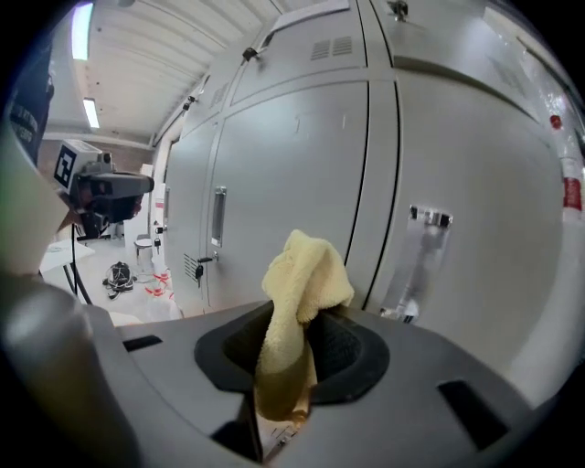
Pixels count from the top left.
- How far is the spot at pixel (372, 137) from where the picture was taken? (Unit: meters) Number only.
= 0.110
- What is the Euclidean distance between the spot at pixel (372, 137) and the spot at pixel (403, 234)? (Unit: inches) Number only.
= 3.9
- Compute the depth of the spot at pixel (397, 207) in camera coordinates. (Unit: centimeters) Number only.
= 10.6
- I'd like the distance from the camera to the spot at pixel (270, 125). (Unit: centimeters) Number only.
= 16.7
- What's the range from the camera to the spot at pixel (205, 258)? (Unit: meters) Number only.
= 0.236
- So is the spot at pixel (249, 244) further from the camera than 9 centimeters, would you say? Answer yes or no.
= Yes
